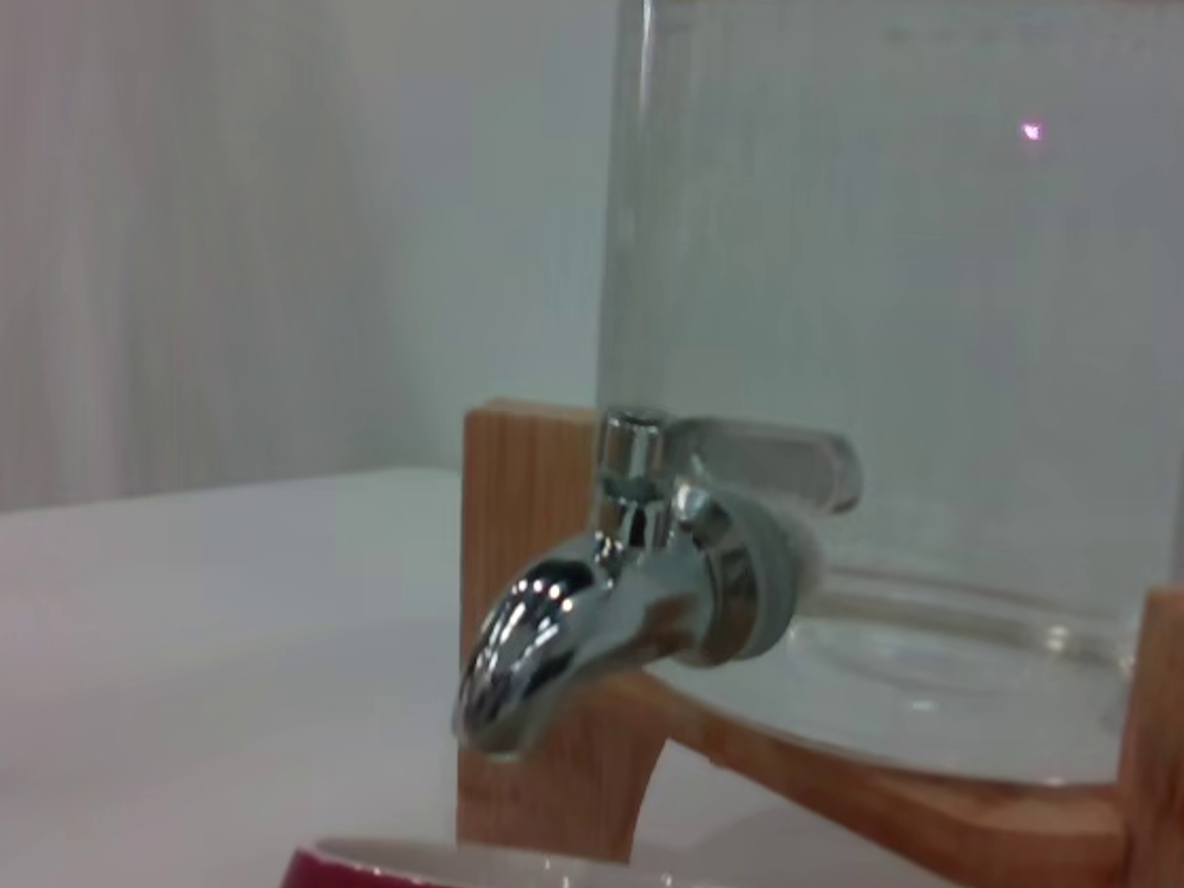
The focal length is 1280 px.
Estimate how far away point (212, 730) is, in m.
0.441
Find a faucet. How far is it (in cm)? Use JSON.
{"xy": [608, 594], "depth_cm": 21.6}
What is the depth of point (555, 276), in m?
0.661
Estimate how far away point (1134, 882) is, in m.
0.214
